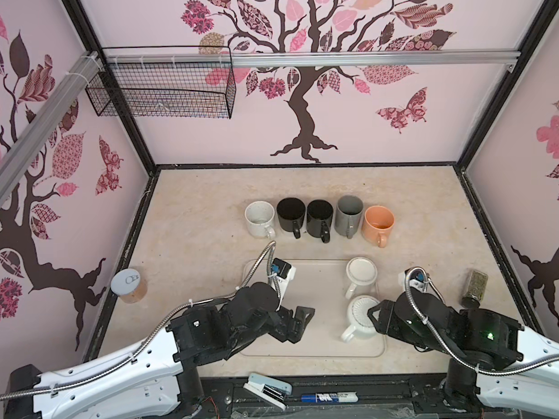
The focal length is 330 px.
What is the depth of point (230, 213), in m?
1.107
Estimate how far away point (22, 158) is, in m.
0.642
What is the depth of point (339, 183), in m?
1.194
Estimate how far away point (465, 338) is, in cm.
52.1
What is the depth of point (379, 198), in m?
1.148
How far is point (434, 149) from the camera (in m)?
1.261
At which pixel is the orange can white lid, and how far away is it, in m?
(128, 284), 0.878 m
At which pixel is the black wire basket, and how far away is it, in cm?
(159, 82), 97.4 cm
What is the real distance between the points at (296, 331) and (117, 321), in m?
0.543
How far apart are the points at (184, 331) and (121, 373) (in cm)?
9.6
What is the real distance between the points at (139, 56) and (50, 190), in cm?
44.0
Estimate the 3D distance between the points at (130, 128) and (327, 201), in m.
0.696
